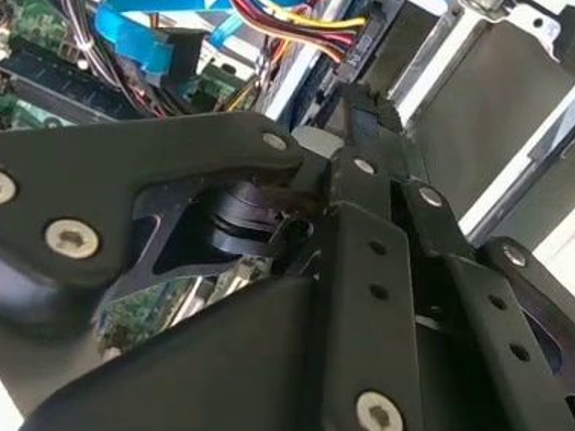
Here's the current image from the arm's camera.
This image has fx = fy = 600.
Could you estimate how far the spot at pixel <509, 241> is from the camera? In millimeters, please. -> From where the picture was taken, the spot at pixel <509, 241> is about 122 millimeters away.
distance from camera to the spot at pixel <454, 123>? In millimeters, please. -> From the look of it, the spot at pixel <454, 123> is 313 millimeters from the camera.
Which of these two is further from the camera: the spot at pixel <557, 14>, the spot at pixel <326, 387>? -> Comparing how far the spot at pixel <557, 14> and the spot at pixel <326, 387> are from the camera, the farther is the spot at pixel <557, 14>.
